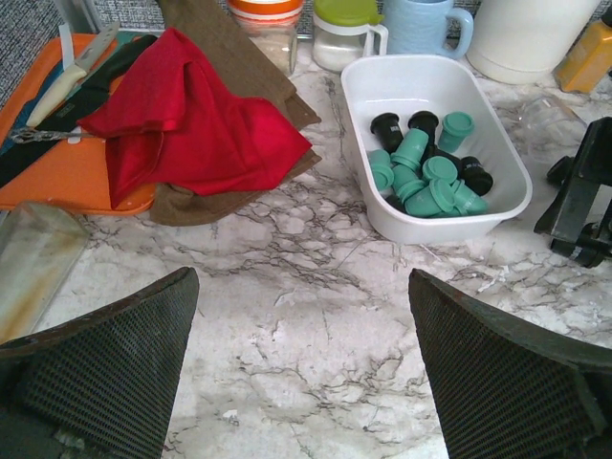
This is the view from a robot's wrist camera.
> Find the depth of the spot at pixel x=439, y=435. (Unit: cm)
Close to 30.2cm.
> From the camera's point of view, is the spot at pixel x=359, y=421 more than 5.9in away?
Yes
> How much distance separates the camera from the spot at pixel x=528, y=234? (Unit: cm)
Approximately 40.8cm.
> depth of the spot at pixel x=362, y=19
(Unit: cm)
The camera is 47.4cm from the spot at pixel x=362, y=19.
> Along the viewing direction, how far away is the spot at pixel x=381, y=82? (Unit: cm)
It's about 47.9cm away.
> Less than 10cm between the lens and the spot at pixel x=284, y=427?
No
